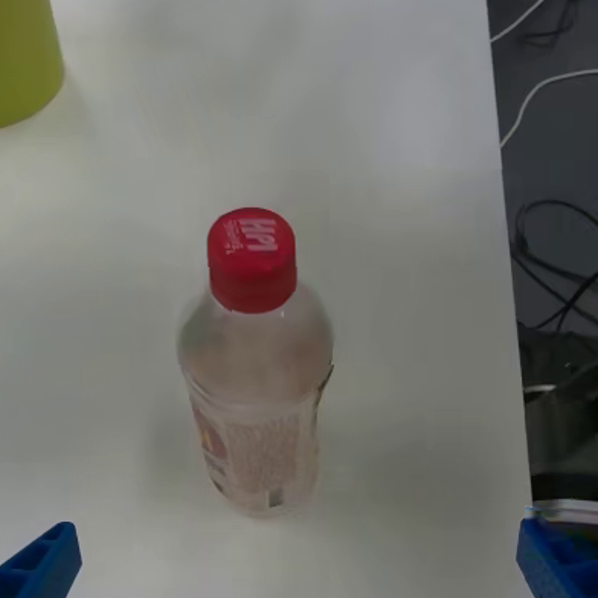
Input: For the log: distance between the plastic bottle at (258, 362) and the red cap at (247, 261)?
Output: ~47 mm
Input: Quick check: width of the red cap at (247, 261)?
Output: ~29 mm
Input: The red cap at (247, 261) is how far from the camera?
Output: ~196 mm
